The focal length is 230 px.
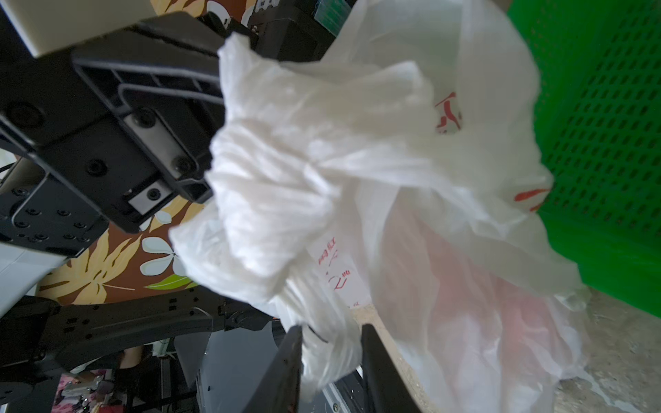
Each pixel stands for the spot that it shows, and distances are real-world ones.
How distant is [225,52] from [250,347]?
0.649 metres

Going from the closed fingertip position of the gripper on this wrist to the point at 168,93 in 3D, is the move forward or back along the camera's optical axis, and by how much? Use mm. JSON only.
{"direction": "back", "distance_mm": 18}

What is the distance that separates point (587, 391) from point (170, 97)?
13.14 inches

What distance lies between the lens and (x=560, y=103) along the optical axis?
0.223 metres

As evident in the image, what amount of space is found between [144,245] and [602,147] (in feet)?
2.570

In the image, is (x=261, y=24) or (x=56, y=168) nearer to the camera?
(x=56, y=168)

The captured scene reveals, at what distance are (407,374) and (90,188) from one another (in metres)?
0.344

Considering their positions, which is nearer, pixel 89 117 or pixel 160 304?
pixel 89 117

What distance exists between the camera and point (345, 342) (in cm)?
8.9

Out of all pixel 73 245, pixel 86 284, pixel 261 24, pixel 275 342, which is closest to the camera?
pixel 73 245

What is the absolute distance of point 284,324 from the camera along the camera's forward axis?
97 millimetres

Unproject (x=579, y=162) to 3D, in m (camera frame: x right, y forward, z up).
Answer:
(0.230, 0.213, 0.037)

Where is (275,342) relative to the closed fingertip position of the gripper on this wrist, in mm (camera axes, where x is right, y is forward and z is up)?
(-114, 392, -218)

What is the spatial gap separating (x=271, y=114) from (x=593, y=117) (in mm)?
301

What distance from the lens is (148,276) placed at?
0.589 meters

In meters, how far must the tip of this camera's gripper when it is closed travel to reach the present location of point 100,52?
0.126

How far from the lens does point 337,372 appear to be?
0.089m

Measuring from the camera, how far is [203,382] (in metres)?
0.742

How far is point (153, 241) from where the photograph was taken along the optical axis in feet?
1.860

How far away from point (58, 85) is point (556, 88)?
338mm

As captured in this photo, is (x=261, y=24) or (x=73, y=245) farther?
(x=261, y=24)

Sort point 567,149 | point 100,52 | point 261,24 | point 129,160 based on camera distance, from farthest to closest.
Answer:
point 261,24 > point 567,149 > point 129,160 > point 100,52

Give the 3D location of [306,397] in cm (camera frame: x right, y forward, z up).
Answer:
(-0.8, 8.4, -6.5)

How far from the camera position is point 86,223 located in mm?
172

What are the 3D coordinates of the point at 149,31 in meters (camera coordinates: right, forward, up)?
(-0.069, 0.088, 0.062)

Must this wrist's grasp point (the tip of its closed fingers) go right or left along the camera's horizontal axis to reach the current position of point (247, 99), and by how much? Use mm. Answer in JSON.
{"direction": "left", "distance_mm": 20}

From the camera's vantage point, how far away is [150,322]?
12.49 inches
